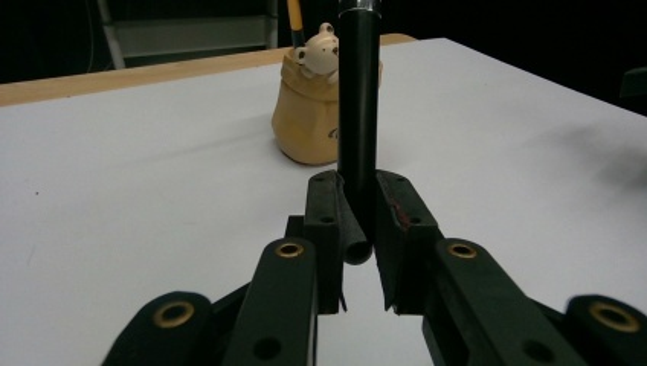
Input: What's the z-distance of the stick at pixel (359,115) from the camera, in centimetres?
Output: 8.6 centimetres.
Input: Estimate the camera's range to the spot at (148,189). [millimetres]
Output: 232 millimetres.
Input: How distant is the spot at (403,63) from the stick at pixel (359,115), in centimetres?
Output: 44.6 centimetres.
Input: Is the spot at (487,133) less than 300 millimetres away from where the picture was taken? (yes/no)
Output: No.
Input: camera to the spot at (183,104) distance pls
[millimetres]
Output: 326 millimetres.
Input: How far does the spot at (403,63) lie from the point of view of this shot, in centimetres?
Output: 48.8 centimetres.
